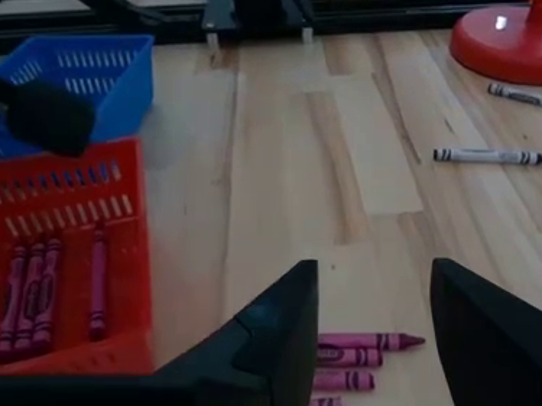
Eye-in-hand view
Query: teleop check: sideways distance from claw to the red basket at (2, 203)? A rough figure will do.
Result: Left: 8 in.
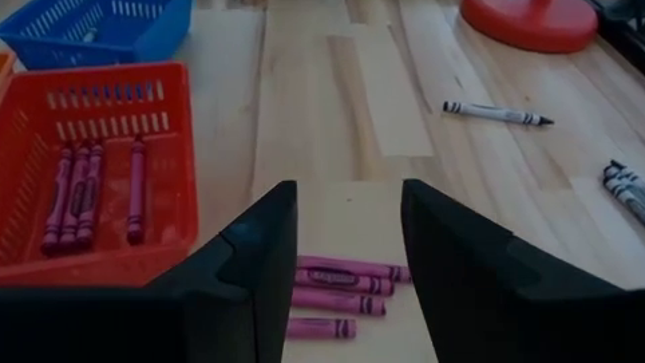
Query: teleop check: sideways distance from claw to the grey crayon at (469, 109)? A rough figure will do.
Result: Right: 5 in.
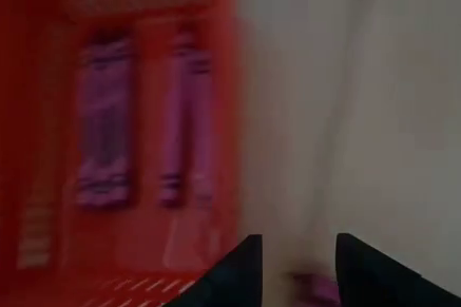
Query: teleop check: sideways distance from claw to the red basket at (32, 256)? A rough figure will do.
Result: Left: 5 in.
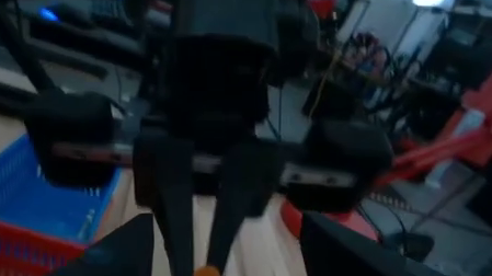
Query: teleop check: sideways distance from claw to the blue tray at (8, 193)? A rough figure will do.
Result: Left: 8 in.
